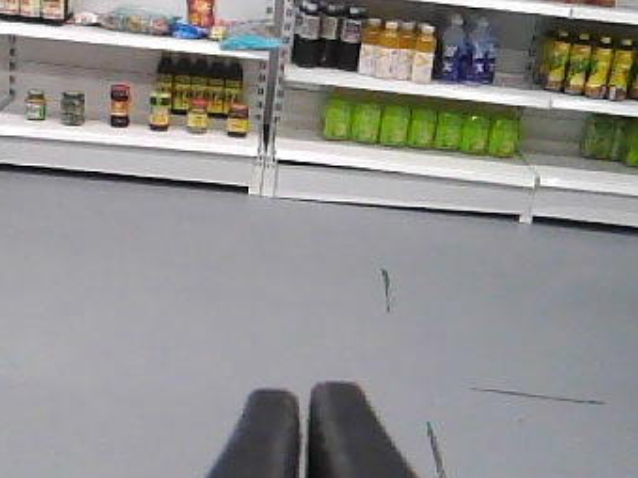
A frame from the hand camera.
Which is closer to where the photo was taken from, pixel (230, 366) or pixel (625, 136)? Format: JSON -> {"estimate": "pixel (230, 366)"}
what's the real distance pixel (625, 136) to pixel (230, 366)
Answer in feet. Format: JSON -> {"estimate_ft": 6.5}
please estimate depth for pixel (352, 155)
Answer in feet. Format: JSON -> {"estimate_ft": 10.2}
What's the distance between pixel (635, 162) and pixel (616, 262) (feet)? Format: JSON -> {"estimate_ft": 2.0}
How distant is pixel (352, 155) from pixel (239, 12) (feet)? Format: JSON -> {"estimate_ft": 2.2}
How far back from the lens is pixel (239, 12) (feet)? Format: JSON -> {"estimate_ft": 10.7}
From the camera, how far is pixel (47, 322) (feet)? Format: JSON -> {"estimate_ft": 6.9}
